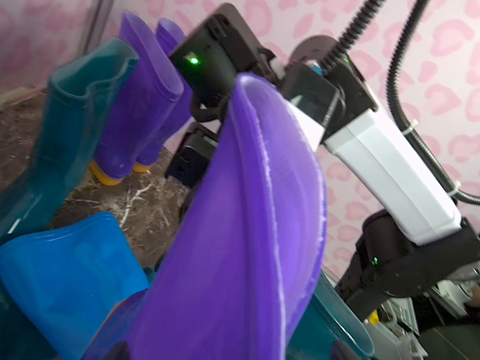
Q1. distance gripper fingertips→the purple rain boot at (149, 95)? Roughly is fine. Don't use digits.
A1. Forty-two centimetres.

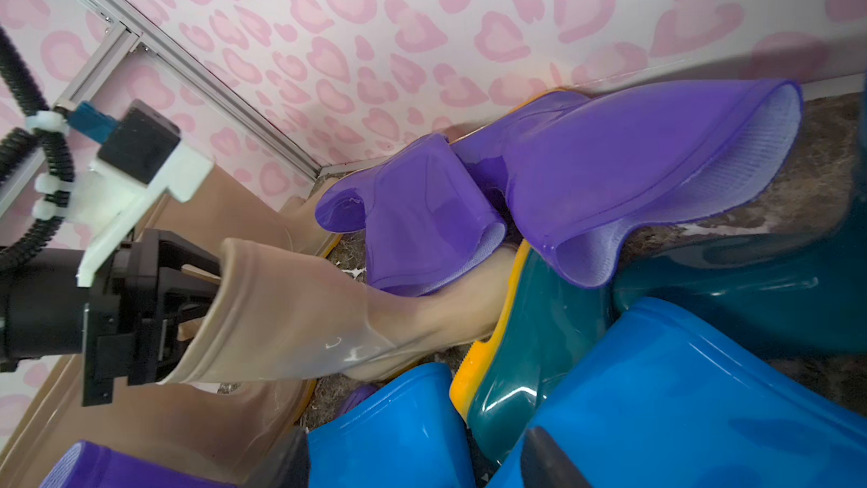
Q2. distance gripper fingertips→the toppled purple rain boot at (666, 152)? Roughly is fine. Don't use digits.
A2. Twenty-two centimetres.

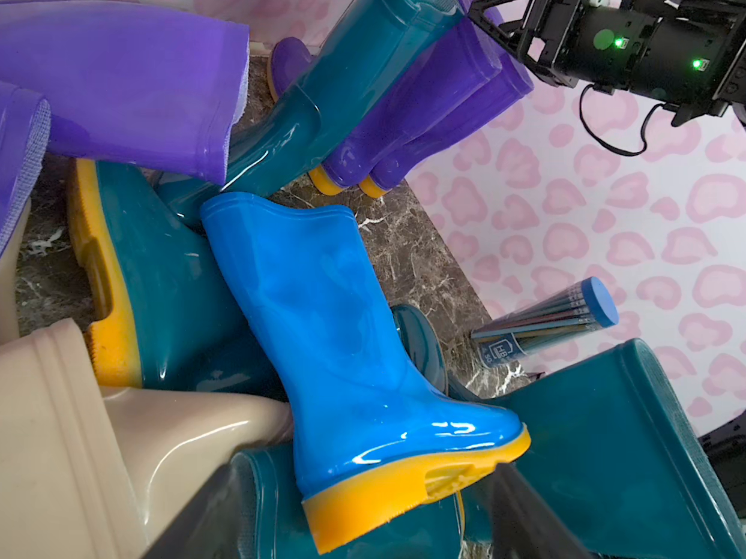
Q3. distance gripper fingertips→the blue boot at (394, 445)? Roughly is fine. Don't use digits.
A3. Eighteen centimetres.

